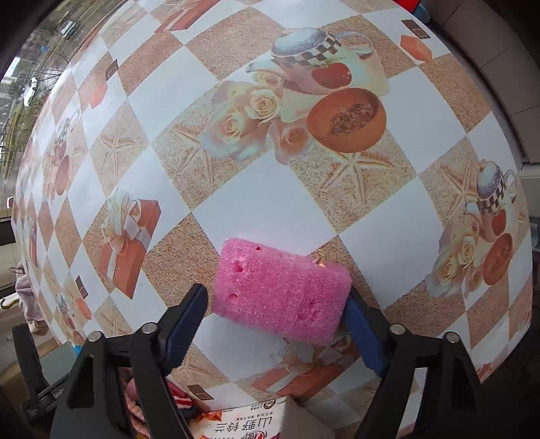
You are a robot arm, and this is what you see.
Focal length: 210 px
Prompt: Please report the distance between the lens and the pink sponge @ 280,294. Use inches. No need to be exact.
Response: Roughly 4 inches.

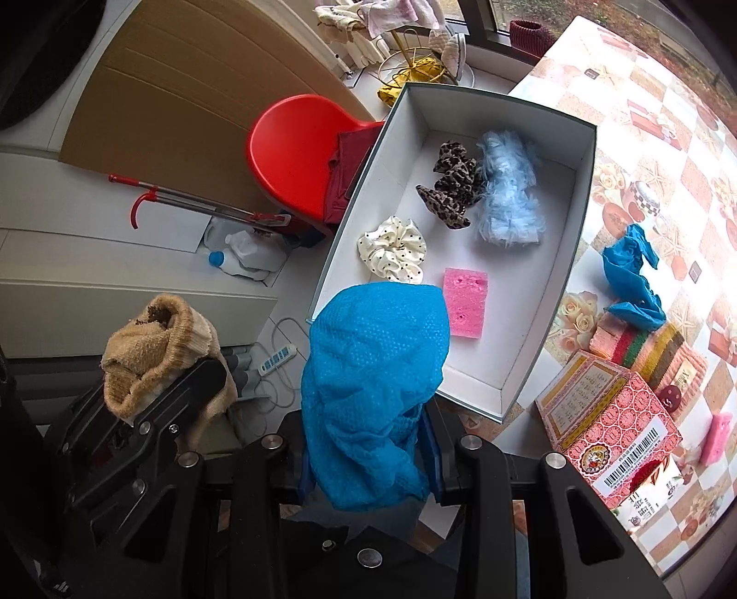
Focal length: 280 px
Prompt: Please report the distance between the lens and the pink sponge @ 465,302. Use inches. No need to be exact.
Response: Roughly 11 inches.

